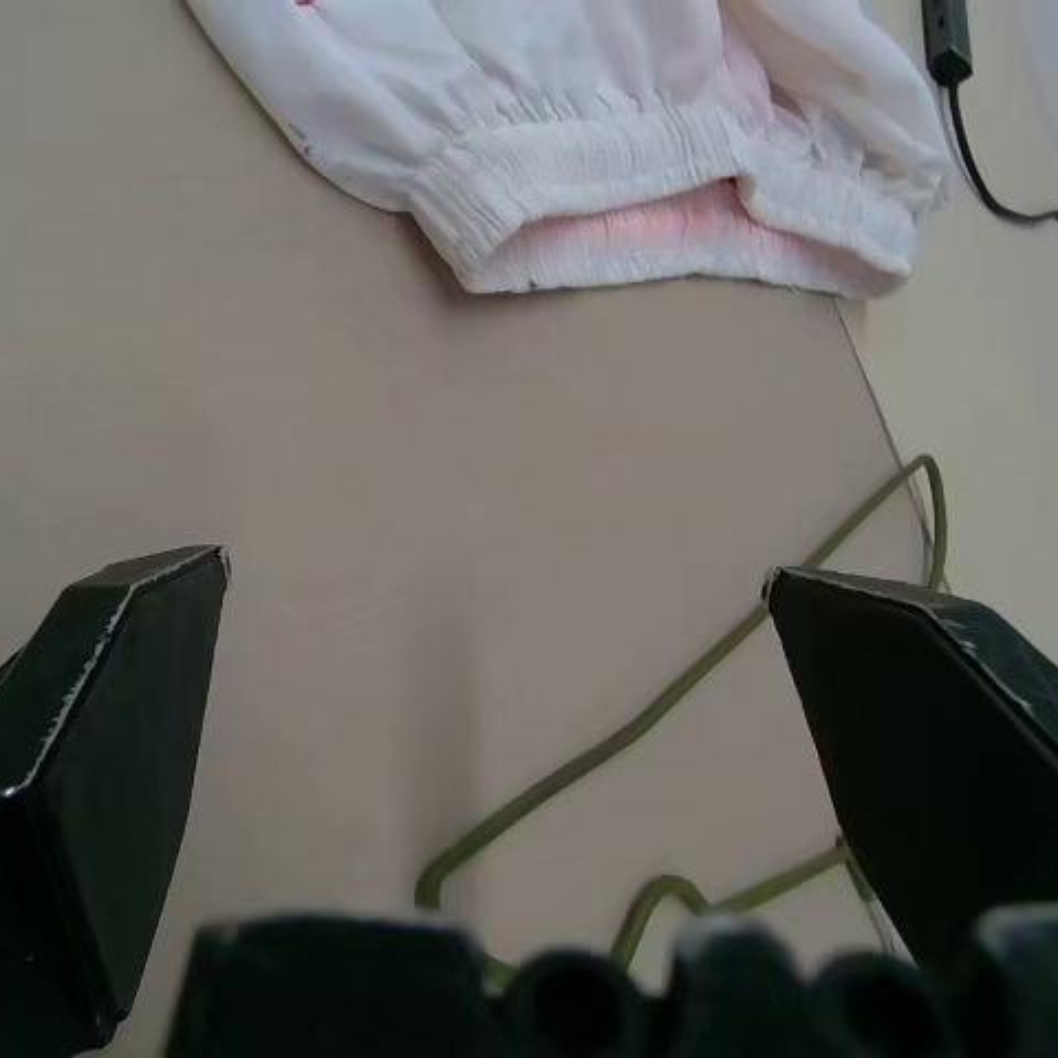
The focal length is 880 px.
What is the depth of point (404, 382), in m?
0.203
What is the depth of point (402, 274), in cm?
21.0
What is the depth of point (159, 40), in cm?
17.9
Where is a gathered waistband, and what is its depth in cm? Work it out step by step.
Position in the image: (605, 175)
Edge pixels: (661, 275), (662, 108)
Size in the image = √((662 - 661)² + (275 - 108)²) = 167 px
Actual size ≈ 4.7 cm
Distance from the camera = focal length × actual size / size in the image = 880 × 4.7 / 167 = 24.8 cm
